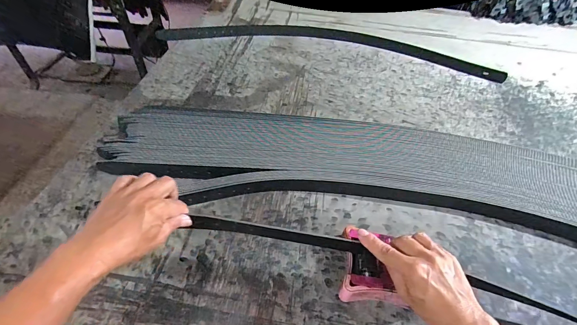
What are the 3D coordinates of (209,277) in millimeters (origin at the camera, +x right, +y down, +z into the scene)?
(-115, 167, 442)

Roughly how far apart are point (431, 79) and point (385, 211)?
0.47 m

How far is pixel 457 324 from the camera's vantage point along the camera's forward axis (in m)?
0.33

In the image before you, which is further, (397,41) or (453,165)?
(397,41)

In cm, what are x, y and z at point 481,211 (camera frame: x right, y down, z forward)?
(34.1, 8.7, 53.7)

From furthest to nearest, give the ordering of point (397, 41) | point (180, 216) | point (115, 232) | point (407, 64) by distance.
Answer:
point (397, 41)
point (407, 64)
point (180, 216)
point (115, 232)

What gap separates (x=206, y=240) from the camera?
0.48 m

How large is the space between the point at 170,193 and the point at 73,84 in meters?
2.35

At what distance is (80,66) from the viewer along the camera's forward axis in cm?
219.4

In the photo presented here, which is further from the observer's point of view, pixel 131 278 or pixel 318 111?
pixel 318 111

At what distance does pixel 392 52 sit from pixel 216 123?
597 mm

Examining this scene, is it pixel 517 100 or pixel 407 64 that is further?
pixel 407 64

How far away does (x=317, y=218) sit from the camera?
1.712 feet

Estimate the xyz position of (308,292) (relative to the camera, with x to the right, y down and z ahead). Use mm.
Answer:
(28, 186, 436)

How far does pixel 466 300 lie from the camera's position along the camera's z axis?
0.34 meters

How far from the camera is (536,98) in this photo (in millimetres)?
756

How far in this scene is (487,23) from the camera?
102.1cm

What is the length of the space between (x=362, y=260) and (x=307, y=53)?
0.65 m

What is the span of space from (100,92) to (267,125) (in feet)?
7.11

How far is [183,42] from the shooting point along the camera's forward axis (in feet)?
2.95

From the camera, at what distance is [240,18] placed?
102.3 centimetres

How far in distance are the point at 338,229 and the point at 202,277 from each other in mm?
227

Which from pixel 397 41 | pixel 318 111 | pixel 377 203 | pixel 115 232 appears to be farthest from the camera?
pixel 397 41
